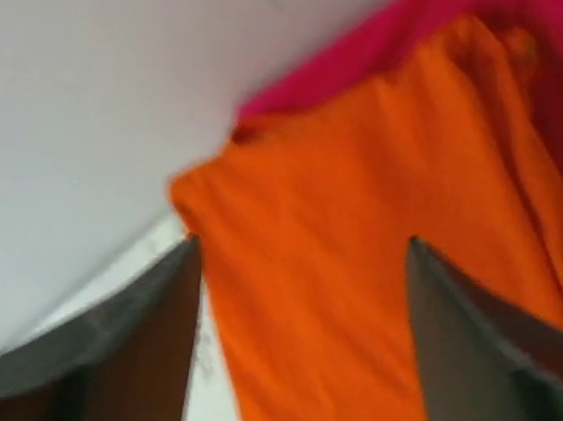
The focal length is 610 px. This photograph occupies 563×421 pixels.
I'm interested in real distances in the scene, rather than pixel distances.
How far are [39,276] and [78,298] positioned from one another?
0.04 m

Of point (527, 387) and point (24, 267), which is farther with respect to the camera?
point (24, 267)

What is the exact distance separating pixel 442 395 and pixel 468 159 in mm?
154

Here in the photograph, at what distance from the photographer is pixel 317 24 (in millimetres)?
350

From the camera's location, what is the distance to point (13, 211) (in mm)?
451

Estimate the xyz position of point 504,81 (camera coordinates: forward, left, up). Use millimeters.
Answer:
(247, -93, 54)

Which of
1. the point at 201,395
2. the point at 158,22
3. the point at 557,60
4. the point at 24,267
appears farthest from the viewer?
the point at 24,267

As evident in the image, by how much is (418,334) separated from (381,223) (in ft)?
0.48

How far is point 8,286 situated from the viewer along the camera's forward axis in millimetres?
557

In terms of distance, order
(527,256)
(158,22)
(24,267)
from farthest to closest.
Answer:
(24,267) > (158,22) > (527,256)

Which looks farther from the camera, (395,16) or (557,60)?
(395,16)

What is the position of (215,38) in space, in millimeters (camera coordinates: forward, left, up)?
(342, 37, 98)

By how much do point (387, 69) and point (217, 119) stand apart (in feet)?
0.47

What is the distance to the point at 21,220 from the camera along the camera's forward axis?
1.525 ft

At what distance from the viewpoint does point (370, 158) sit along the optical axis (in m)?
0.28

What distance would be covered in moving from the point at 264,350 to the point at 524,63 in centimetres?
19.0

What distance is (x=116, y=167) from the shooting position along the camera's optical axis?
43.2cm

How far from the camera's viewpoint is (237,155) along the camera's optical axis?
1.077ft

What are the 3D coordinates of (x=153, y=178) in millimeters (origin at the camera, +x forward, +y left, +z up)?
(457, 94, 24)

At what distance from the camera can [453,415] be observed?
102mm

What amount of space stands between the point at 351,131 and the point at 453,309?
0.20m

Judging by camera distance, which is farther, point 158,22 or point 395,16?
point 158,22

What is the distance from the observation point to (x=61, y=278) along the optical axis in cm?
57.0
